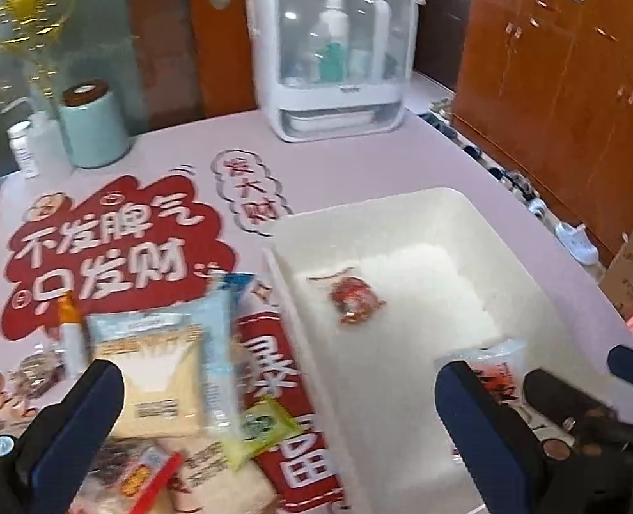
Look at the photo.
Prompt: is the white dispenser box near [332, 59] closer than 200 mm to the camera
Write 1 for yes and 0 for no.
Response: 0

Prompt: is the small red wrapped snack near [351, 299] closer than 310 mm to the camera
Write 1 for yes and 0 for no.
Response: 0

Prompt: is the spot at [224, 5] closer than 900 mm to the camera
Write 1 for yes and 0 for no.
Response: 1

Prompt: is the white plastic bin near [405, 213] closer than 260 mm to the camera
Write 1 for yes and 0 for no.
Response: 0

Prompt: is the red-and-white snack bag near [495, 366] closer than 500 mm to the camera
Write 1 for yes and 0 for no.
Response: 1

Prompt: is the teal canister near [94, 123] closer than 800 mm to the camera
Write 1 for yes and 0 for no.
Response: 1

